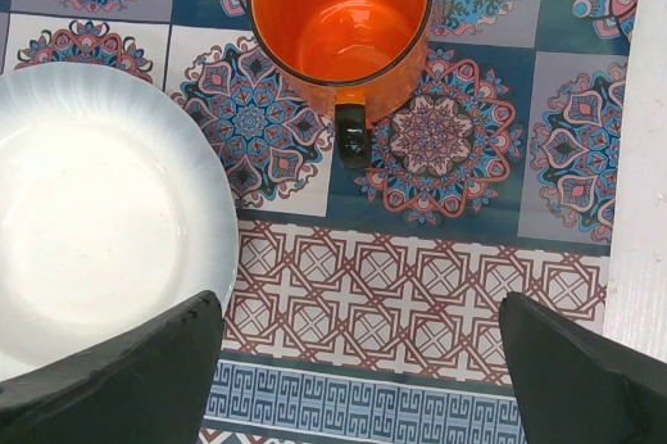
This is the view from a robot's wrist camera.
Query: As pictured, is the plate located at (95,214) to the right or the left of the gripper fingers?
Result: left
Query: Would going 100 mm forward take the gripper's fingertips beyond the plate located at (95,214)? (Y/N)
Result: N
